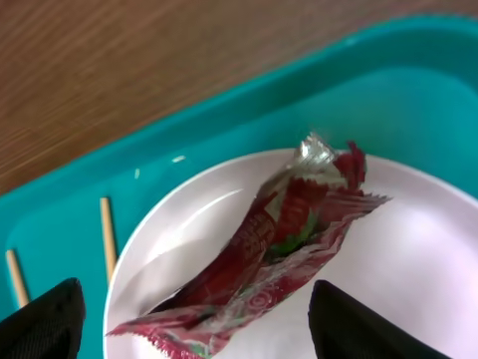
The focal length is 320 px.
Q1. Could you check if the large white plate at (437, 279) is to the left or right of the chopsticks at (111, 239) in this image?
A1. right

Q2. In image coordinates, must the teal tray at (146, 178) move up or down to reach the large white plate at (437, 279)?
A2. down

Q3. Someone wants to drag the teal tray at (146, 178) to the large white plate at (437, 279). Do they drag it right or left in the picture?
A3. right

Q4. The teal tray at (146, 178) remains still. In the picture, must the chopsticks at (111, 239) travel down or up to get to it?
A4. up

